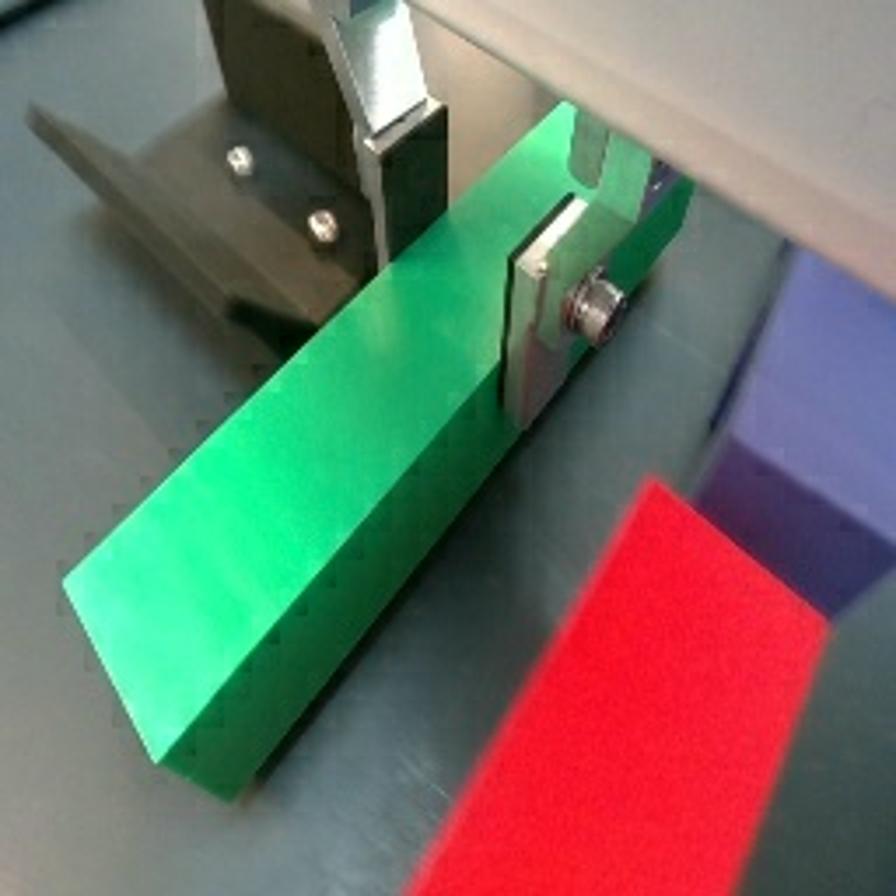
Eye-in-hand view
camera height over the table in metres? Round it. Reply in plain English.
The lens's height over the table is 0.15 m.
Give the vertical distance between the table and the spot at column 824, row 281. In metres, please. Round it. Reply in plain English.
The spot at column 824, row 281 is 0.07 m above the table.
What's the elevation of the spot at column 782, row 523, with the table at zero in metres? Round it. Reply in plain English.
The spot at column 782, row 523 is 0.06 m above the table.
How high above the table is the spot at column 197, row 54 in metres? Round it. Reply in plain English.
The spot at column 197, row 54 is 0.00 m above the table.
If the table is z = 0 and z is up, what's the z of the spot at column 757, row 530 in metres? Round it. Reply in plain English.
The spot at column 757, row 530 is 0.05 m above the table.
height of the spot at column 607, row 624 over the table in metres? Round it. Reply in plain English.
The spot at column 607, row 624 is 0.07 m above the table.
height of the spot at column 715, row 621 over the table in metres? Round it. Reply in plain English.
The spot at column 715, row 621 is 0.07 m above the table.
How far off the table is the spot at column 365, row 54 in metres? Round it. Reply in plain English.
The spot at column 365, row 54 is 0.08 m above the table.
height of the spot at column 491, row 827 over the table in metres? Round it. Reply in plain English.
Relative to the table, the height of the spot at column 491, row 827 is 0.07 m.
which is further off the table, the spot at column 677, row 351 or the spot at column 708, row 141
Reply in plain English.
The one that's higher is the spot at column 708, row 141.
